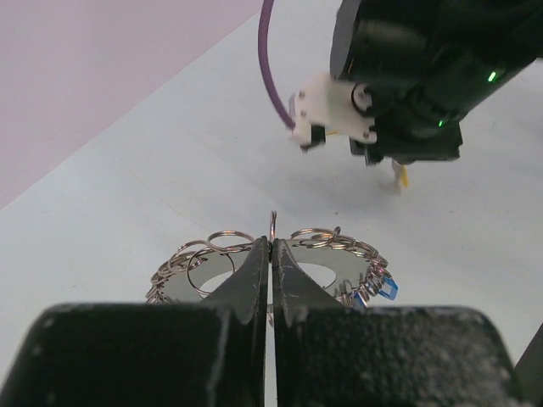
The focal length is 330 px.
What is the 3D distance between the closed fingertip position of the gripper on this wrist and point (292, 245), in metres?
0.018

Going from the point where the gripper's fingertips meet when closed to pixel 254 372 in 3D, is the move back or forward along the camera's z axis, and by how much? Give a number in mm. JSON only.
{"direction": "back", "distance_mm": 87}

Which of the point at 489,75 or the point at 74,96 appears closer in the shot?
the point at 489,75

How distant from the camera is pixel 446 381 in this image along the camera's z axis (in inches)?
1.19

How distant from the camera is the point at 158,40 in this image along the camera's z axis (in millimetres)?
611

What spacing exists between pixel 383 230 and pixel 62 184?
0.535 metres

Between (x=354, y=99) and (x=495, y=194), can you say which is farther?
(x=495, y=194)

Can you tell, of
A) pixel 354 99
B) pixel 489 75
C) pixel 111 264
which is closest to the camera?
pixel 489 75

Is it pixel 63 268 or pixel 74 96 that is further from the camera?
pixel 74 96

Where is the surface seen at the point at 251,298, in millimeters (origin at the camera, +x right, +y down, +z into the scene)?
(-6, 23, 82)

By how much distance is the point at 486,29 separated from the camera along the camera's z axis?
19.0 centimetres

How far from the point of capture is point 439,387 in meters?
0.030

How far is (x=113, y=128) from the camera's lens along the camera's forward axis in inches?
24.58

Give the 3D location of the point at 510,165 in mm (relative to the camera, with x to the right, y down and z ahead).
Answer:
(316, -54, 440)

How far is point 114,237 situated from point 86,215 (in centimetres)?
7.6

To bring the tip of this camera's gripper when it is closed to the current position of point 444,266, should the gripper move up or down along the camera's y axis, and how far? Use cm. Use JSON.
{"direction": "down", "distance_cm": 5.4}

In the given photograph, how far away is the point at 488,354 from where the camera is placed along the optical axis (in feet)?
0.104

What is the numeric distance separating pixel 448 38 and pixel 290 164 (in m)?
0.319

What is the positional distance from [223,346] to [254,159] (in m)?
0.494

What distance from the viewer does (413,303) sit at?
37.4cm

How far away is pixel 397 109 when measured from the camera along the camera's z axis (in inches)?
10.76

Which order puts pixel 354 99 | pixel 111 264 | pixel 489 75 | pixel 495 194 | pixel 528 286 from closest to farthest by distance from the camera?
pixel 489 75
pixel 354 99
pixel 528 286
pixel 495 194
pixel 111 264

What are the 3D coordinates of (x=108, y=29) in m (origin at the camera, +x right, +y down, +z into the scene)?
(-0.275, -0.292, 0.542)

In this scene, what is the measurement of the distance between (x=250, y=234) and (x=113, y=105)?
1.265 ft

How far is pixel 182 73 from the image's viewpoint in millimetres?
673

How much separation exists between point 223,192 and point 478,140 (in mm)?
377

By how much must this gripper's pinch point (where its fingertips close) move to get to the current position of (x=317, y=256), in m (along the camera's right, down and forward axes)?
(0.025, 0.009, 0.025)
